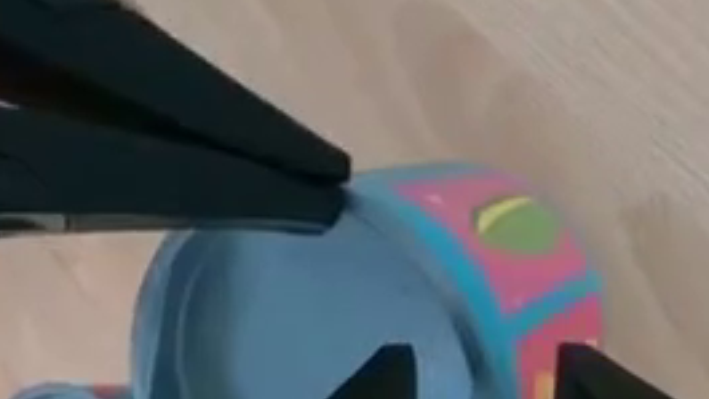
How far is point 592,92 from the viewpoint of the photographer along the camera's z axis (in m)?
0.242

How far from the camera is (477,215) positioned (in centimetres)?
12.9

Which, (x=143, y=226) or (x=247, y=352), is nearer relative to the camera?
(x=143, y=226)

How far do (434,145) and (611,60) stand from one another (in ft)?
0.185

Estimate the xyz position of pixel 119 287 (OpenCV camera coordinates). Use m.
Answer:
(-0.095, 0.036, 0.355)

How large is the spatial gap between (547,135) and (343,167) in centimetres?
13.9

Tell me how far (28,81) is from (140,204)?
0.072ft

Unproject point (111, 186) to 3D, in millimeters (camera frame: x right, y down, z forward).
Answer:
(-29, -2, 106)

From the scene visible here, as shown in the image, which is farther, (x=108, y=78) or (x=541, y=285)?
(x=541, y=285)

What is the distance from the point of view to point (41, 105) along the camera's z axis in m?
0.119

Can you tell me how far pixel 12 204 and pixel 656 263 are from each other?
0.174 metres

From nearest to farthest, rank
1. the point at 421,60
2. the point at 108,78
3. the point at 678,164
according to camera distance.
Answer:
the point at 108,78
the point at 678,164
the point at 421,60

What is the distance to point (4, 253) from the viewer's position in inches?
15.15

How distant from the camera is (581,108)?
0.795ft

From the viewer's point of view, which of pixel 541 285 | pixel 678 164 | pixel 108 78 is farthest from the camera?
pixel 678 164

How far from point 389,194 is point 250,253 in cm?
3.2

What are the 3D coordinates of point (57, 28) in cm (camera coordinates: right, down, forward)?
(-3.5, -2.0, 10.4)

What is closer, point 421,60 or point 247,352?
point 247,352

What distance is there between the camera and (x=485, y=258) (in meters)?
0.123

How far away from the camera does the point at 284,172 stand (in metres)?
0.117

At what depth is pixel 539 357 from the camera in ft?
0.406

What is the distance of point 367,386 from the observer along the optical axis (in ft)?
0.294
